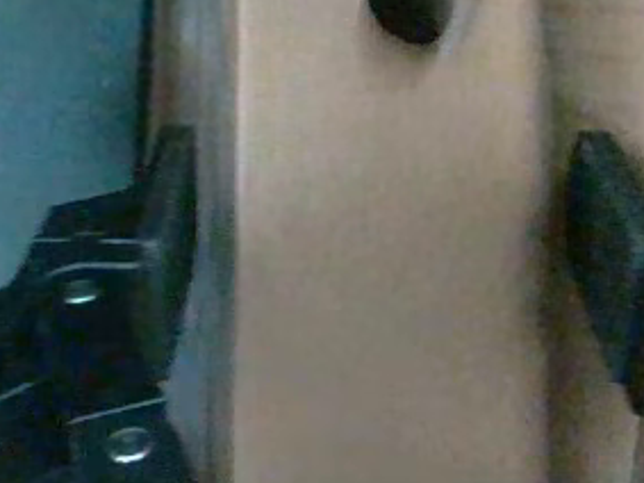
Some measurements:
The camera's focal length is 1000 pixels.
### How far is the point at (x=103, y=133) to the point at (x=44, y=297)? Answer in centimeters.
13.1

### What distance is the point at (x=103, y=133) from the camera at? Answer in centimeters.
24.3

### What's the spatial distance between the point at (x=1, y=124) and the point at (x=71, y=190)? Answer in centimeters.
2.3

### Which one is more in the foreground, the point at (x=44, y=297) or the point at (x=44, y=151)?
point at (x=44, y=297)

